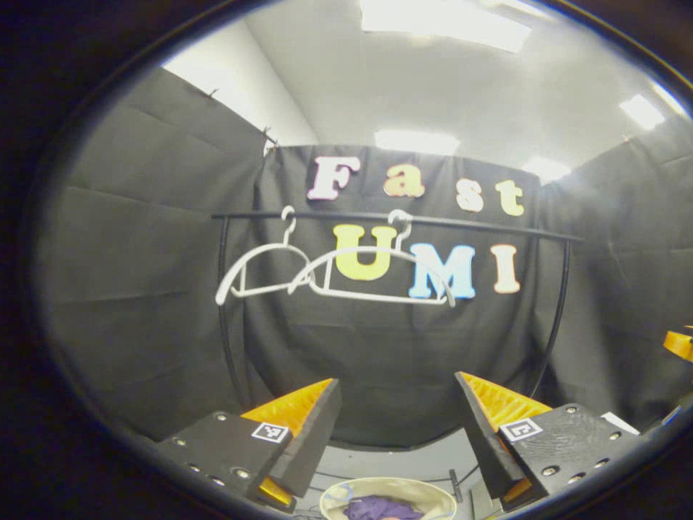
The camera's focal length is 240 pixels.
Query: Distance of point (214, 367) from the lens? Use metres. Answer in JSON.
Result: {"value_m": 0.923}
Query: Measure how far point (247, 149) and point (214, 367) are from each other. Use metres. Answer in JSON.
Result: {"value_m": 1.415}
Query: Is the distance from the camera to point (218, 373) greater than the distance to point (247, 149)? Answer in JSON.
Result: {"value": false}
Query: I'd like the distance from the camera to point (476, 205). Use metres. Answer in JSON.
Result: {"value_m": 1.082}
